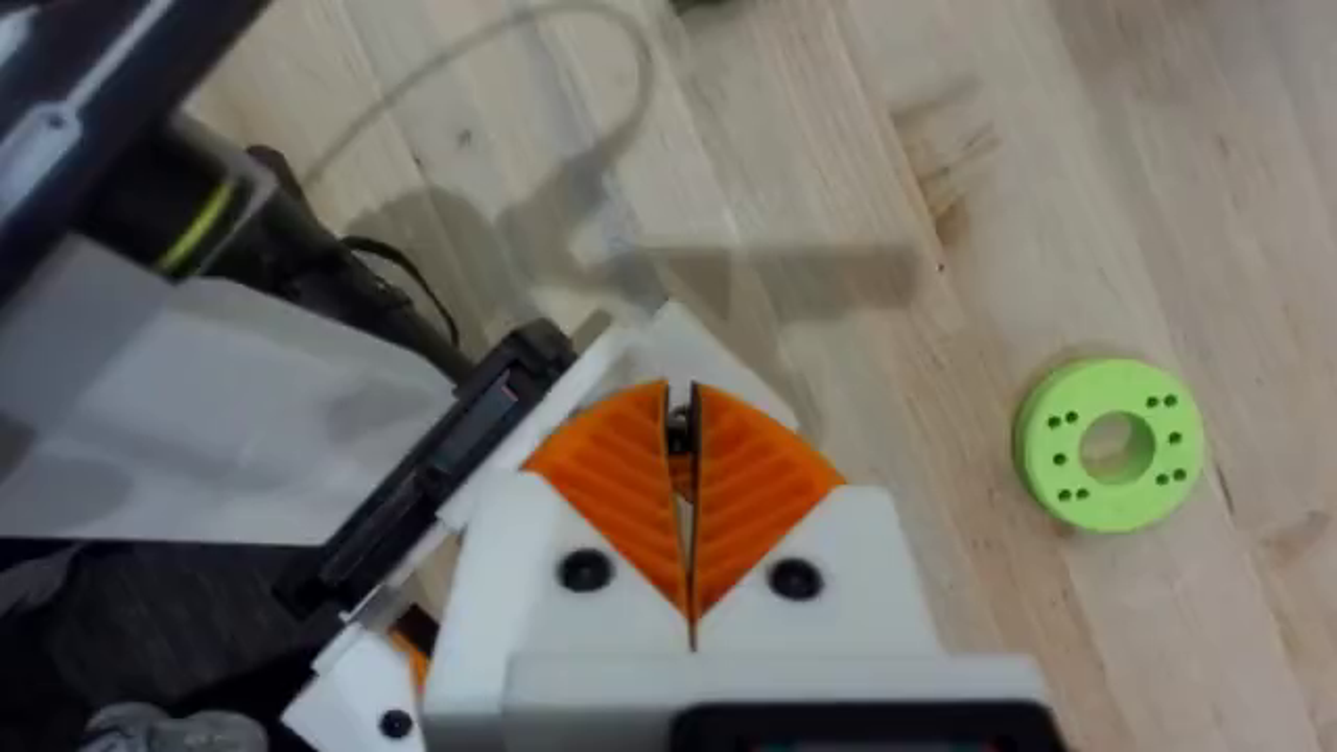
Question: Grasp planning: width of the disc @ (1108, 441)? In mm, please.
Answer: 92 mm

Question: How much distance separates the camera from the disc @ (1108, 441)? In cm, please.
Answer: 39.7 cm

